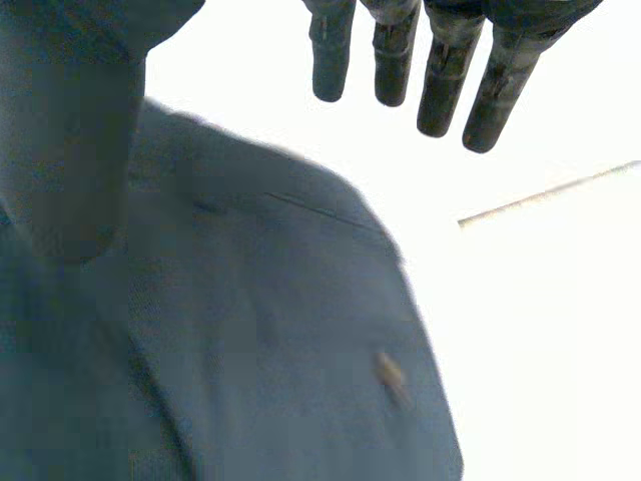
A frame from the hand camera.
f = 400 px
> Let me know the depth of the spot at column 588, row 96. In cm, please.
67.1
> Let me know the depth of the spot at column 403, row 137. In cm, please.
74.3
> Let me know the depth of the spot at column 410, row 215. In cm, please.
62.5
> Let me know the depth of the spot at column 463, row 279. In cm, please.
77.5
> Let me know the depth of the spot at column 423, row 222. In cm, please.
67.1
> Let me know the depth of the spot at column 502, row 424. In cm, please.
61.0
